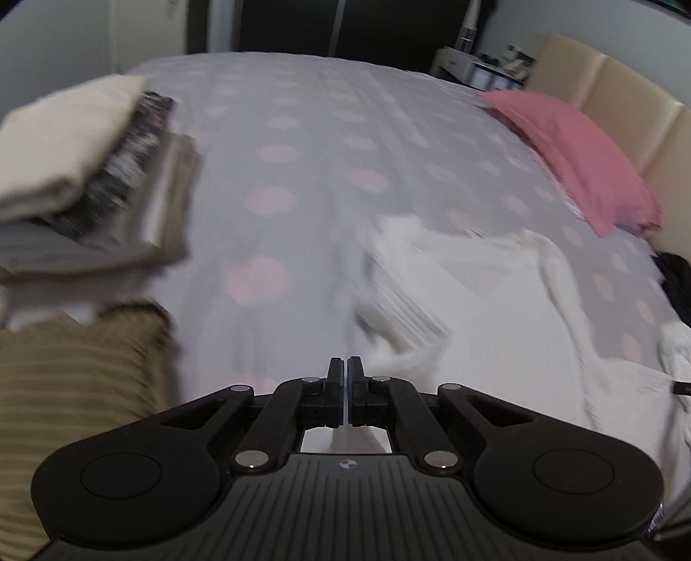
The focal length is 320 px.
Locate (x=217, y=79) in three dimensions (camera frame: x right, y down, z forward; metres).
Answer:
(-0.391, -0.611, 0.728)

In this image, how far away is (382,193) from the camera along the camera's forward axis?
490 mm

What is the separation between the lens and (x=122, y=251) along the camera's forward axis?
0.27 m

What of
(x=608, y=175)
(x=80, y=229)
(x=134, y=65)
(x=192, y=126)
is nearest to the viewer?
(x=80, y=229)

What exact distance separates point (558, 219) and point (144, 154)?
75.8 cm

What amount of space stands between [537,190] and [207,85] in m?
0.91

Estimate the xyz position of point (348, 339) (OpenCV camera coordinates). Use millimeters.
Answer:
(-3, 52, 325)

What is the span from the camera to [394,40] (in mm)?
1421

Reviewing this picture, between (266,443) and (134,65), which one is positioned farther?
(134,65)

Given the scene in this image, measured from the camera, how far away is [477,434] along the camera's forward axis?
2.61 inches

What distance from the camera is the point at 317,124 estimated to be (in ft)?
1.98

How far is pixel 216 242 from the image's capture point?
363mm

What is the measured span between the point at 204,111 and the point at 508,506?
0.78 m

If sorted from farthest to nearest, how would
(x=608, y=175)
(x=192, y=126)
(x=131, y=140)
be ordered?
(x=608, y=175), (x=192, y=126), (x=131, y=140)

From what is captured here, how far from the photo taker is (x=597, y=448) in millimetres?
51

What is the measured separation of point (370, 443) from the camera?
0.798 ft

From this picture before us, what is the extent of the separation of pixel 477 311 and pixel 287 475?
374 mm

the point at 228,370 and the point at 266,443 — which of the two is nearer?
the point at 266,443

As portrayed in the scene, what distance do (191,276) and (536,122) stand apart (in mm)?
1014

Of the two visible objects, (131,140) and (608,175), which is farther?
(608,175)

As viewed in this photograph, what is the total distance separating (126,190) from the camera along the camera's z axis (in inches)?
9.05

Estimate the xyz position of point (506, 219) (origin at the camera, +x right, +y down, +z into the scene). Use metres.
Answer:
(0.286, -0.127, 0.533)

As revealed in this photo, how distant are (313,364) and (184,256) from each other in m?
0.20
